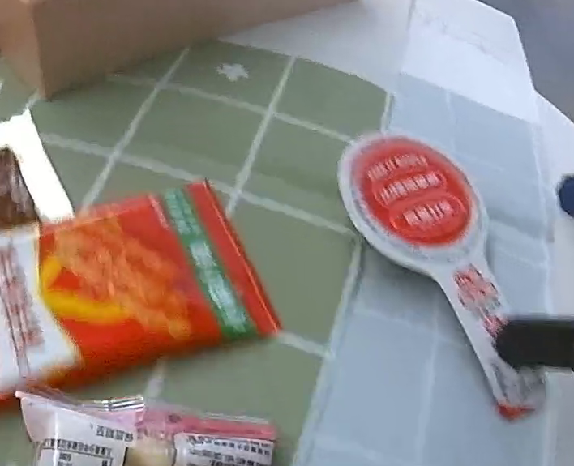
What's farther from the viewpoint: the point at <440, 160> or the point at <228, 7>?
The point at <228, 7>

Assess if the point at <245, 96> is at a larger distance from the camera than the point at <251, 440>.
Yes

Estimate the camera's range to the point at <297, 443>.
158 mm

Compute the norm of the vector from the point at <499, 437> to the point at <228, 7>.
212 mm

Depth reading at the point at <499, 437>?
174 mm

